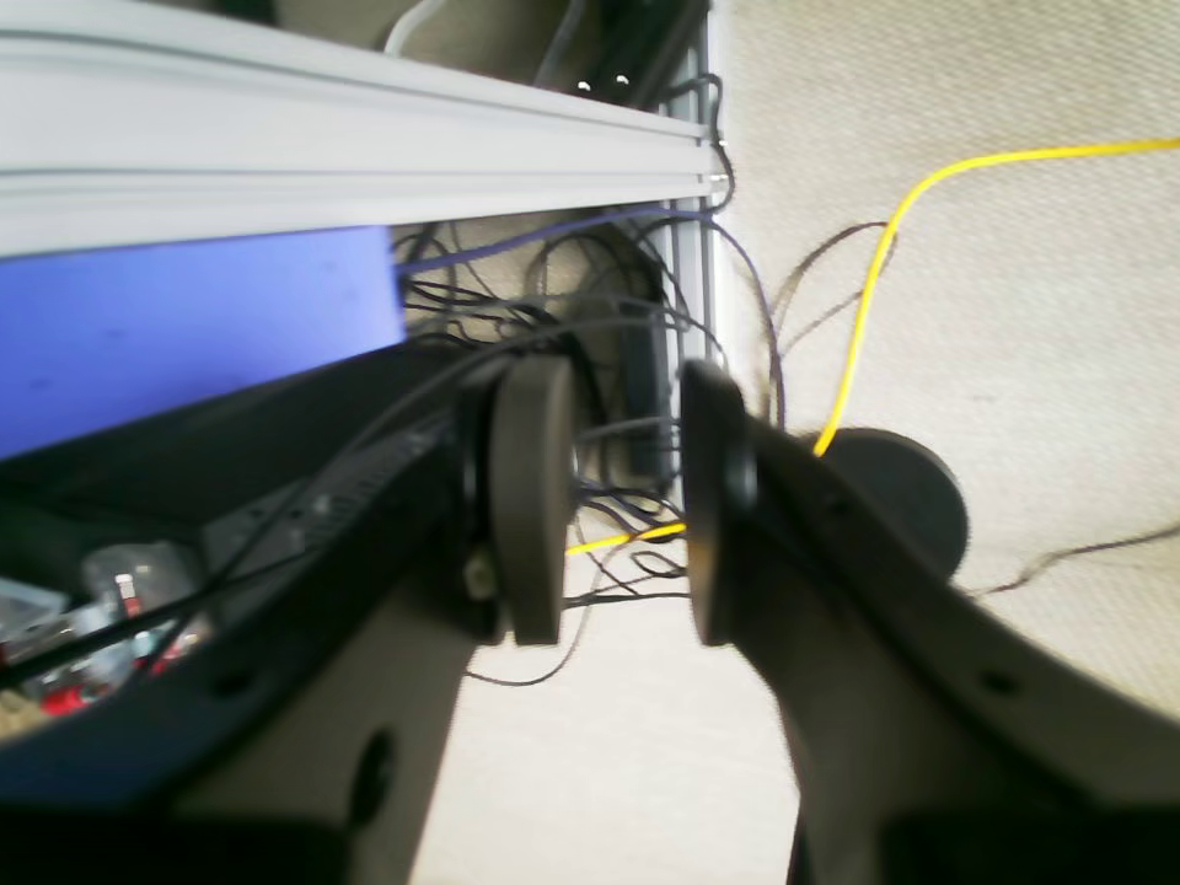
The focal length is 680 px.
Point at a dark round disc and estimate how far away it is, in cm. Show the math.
Location: (915, 492)
Edges: (851, 428), (968, 545)
Size in pixels = √((968 - 851)² + (545 - 428)²) = 165 px
Real size ≈ 16.4 cm
Distance = focal length · real size / size in pixels = 680 · 16.4 / 165 = 67.6 cm
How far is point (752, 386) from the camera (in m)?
0.73
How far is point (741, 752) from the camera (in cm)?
93.2
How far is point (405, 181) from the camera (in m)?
0.28
